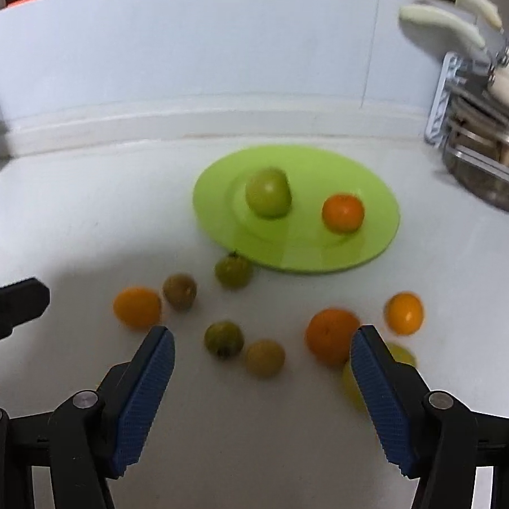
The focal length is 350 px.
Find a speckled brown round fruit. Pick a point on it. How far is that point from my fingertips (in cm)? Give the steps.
Where the fingertips would meet: at (265, 332), depth ≈ 12.9 cm
Speckled brown round fruit: at (180, 288), depth ≈ 26.3 cm
Ahead = object depth - fingertip depth = 26.3 - 12.9 = 13.4 cm
Right of the fingertips ≈ -6.5 cm
Down from the fingertips ≈ 0.4 cm
Distance = sqrt(ahead^2 + right^2 + down^2) = sqrt(13.4^2 + (-6.5)^2 + 0.4^2) = 14.9 cm
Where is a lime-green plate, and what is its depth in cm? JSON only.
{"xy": [296, 242], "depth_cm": 33.3}
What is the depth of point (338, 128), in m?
0.523
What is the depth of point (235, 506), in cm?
16.3
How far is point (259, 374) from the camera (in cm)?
22.6
